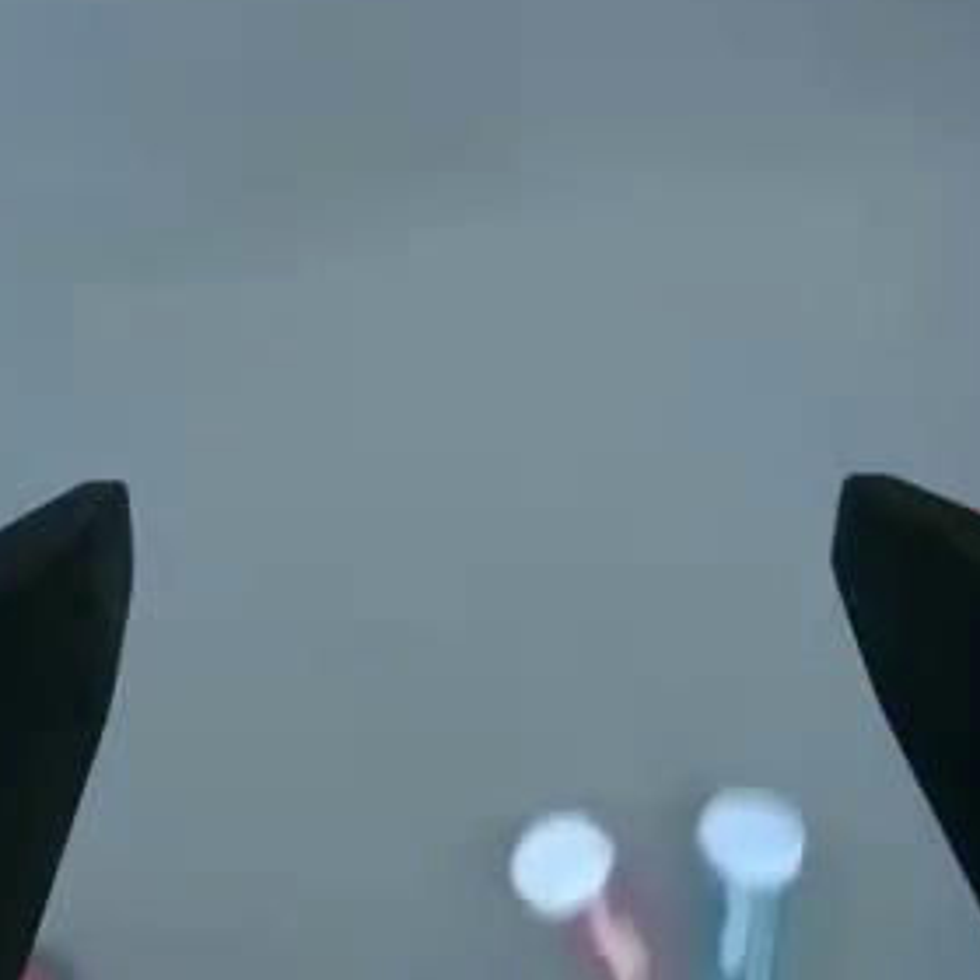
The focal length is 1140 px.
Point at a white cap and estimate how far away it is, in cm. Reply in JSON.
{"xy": [561, 859], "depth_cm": 31.0}
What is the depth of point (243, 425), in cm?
27.5
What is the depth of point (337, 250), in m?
0.261
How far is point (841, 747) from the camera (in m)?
0.303
